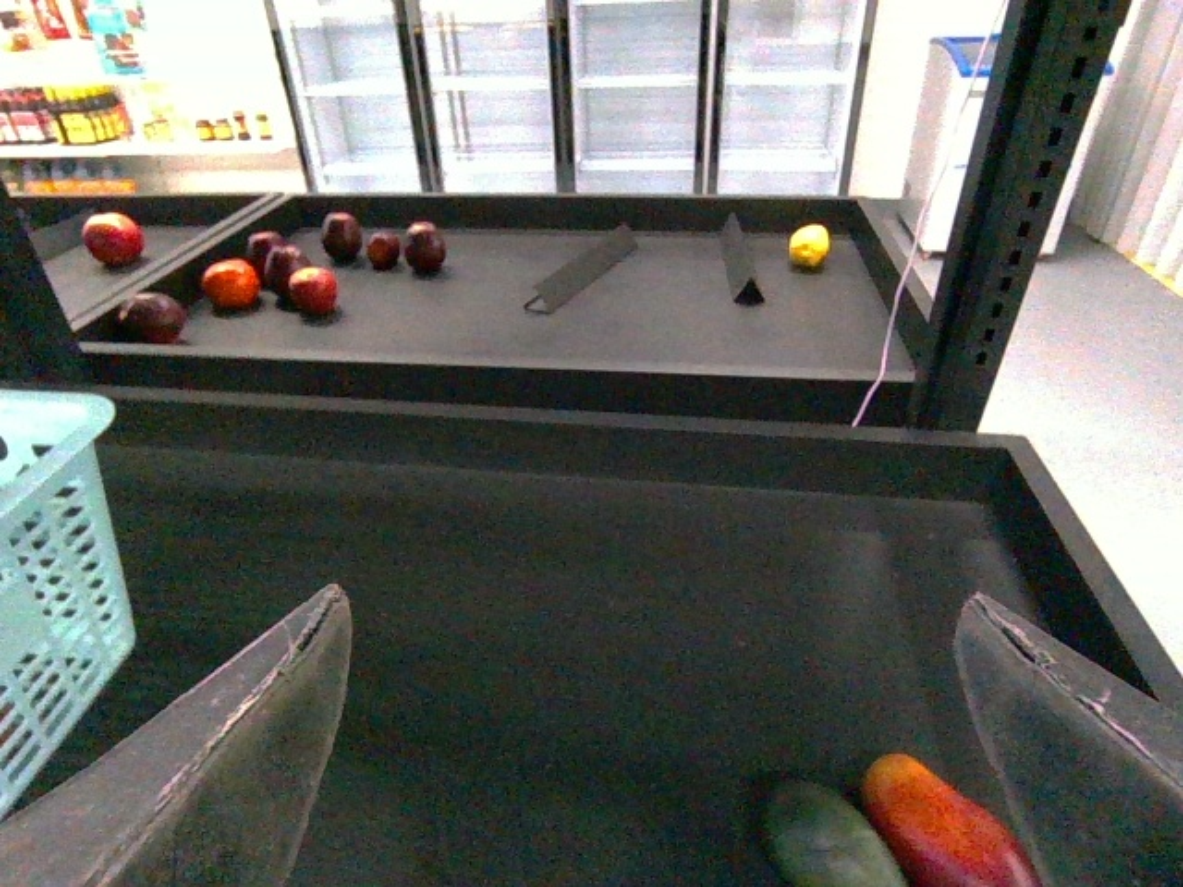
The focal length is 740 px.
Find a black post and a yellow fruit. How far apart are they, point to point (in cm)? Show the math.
Black post: at (1017, 206), depth ≈ 62.4 cm
Yellow fruit: at (810, 244), depth ≈ 128.0 cm
Offset in the image plane ≈ 15.2 cm
Depth offset = 128.0 - 62.4 = 65.6 cm
Distance = sqrt(offset in the image plane^2 + depth offset^2) = sqrt(15.2^2 + 65.6^2) = 67.3 cm
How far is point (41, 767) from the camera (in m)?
0.46
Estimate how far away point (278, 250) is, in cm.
123.5
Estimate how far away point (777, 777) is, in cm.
50.5
